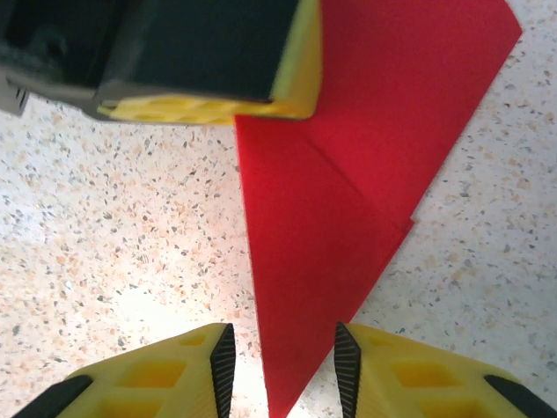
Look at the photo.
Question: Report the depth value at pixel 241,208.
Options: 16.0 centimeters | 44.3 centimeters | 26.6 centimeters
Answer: 16.0 centimeters

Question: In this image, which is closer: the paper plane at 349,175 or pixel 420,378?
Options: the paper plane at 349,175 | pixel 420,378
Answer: pixel 420,378

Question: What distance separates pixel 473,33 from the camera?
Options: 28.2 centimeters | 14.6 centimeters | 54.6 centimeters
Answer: 14.6 centimeters

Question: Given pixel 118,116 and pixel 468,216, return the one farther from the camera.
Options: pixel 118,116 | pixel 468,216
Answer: pixel 468,216

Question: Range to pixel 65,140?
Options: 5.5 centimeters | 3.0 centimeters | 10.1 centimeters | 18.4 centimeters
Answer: 18.4 centimeters

